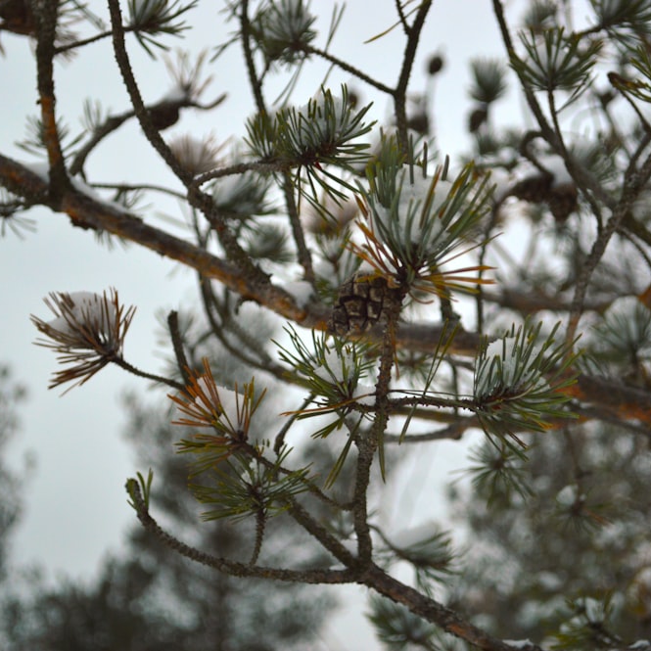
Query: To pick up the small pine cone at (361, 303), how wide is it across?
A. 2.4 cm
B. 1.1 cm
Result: A. 2.4 cm
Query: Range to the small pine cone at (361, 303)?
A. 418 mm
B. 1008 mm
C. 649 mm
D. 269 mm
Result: A. 418 mm
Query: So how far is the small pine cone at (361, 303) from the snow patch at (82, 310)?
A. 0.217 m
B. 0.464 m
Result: A. 0.217 m
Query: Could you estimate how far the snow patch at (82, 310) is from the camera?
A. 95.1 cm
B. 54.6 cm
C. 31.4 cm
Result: B. 54.6 cm
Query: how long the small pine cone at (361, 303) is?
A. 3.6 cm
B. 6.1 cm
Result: A. 3.6 cm
